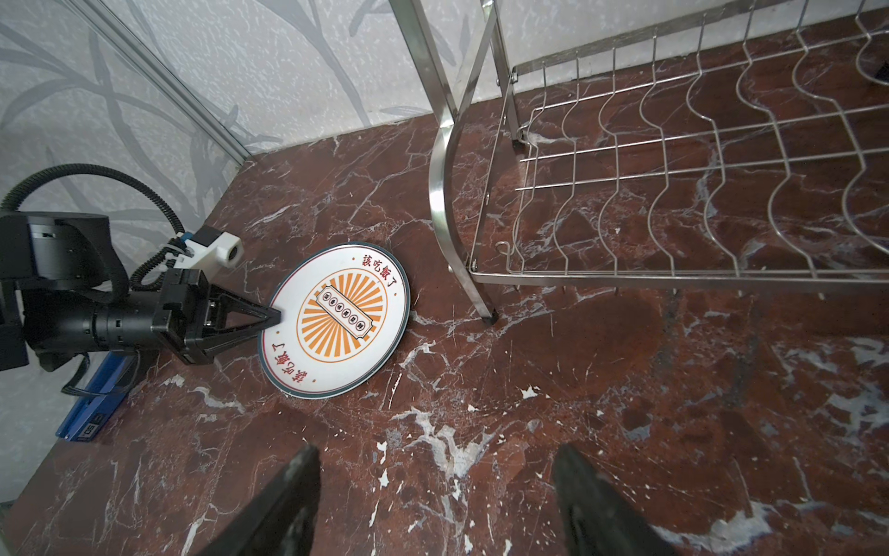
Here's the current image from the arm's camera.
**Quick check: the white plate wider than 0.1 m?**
yes

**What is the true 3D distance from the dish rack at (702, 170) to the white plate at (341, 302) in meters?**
0.392

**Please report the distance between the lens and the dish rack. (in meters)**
0.289

